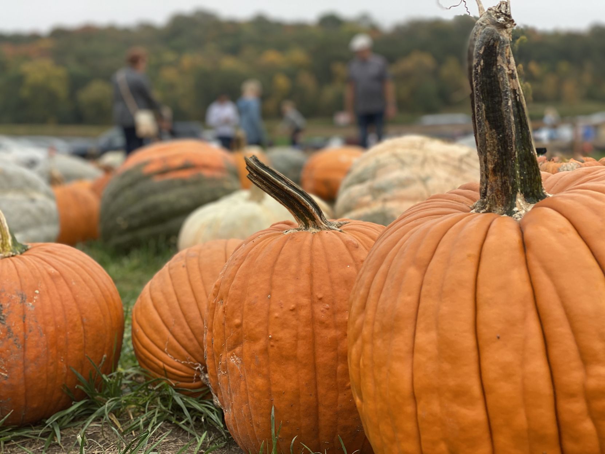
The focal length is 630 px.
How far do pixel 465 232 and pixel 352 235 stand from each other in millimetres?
655

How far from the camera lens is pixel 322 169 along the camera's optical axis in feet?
22.0

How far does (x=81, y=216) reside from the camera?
6.69 metres

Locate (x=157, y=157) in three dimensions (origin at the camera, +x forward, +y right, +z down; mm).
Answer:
(5852, -1354, -644)

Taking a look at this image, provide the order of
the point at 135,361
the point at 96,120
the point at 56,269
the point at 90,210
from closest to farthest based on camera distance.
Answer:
the point at 56,269
the point at 135,361
the point at 90,210
the point at 96,120

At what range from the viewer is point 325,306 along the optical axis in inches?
72.8

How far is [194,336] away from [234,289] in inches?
23.5

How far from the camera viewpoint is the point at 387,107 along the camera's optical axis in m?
9.72

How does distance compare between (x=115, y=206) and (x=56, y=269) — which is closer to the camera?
(x=56, y=269)

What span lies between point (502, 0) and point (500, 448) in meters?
1.04

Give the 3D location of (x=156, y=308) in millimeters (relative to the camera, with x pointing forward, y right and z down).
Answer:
(2555, -594, 330)

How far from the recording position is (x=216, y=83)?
67438mm

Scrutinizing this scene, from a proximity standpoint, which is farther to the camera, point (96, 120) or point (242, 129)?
point (96, 120)

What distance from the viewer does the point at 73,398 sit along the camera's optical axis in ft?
8.09

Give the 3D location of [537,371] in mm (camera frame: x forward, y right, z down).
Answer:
(1306, 489, 301)

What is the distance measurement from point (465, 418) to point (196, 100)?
6939 centimetres

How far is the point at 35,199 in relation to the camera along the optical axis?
5211 mm

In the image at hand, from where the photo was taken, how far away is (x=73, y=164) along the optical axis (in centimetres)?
1045

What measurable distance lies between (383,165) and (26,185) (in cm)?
304

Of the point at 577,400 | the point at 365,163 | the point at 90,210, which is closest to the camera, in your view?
the point at 577,400

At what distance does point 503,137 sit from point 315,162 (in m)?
5.48

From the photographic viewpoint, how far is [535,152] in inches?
61.6

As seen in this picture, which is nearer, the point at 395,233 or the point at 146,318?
the point at 395,233
